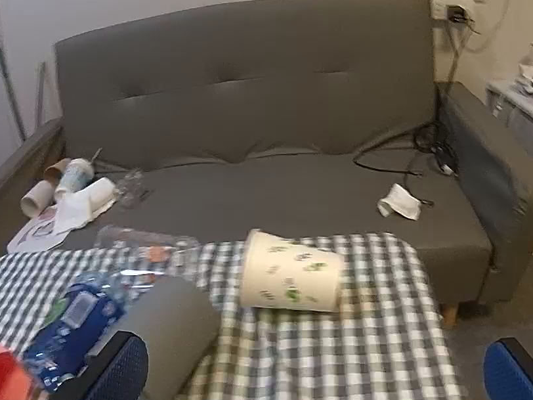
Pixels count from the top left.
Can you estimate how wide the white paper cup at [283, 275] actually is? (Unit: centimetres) 5.6 centimeters
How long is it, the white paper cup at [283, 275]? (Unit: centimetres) 8.3 centimeters
